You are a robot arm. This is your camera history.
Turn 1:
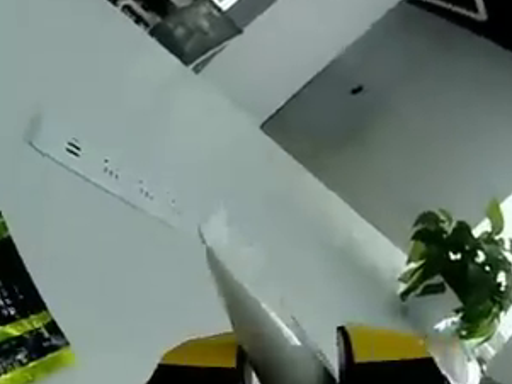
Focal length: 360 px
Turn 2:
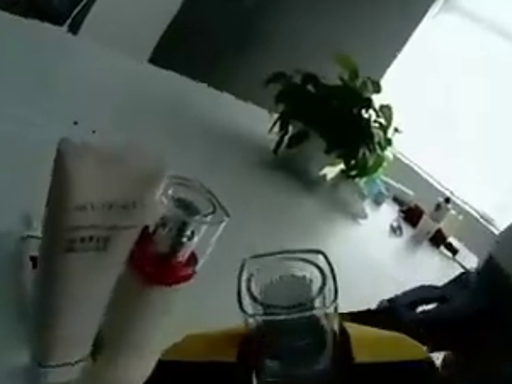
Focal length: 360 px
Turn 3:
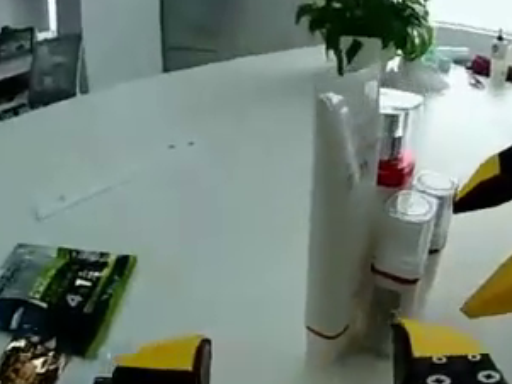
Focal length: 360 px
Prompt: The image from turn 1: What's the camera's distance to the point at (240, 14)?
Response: 2.68 m

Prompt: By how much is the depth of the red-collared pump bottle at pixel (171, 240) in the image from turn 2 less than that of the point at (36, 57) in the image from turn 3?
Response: 1.62 m

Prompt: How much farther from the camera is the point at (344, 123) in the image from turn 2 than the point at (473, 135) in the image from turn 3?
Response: 0.35 m

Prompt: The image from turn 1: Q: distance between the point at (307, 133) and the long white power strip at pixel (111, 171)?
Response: 3.31 m

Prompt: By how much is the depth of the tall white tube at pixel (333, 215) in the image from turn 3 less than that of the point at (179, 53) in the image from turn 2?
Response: 3.42 m

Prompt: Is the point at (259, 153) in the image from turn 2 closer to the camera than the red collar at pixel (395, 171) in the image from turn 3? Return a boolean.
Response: false

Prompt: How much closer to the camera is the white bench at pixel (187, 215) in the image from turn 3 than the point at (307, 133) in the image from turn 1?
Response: 3.12 m

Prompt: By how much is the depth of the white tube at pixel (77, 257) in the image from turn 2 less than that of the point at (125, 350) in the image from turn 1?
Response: 0.04 m

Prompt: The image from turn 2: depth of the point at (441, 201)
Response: 1.37 m

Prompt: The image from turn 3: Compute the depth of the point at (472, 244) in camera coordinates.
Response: 0.32 m

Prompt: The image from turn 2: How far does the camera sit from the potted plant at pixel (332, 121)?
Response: 0.93 m

